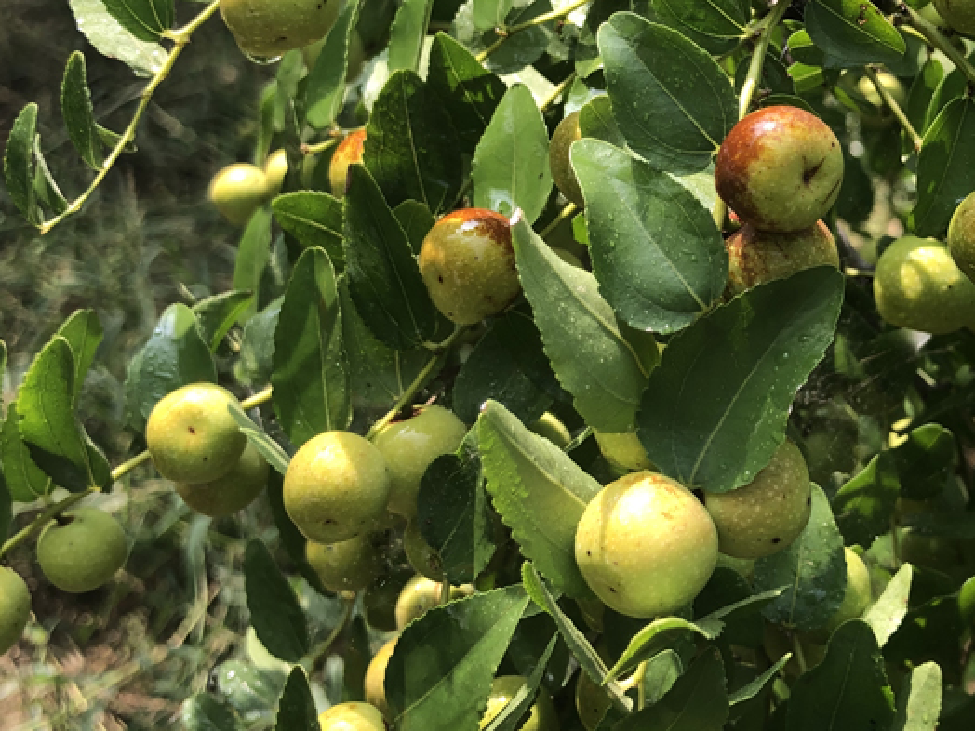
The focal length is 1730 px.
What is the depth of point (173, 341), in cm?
41.8
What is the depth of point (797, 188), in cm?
31.7
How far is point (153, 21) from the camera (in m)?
0.390
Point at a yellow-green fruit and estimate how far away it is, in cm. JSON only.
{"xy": [646, 545], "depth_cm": 29.4}
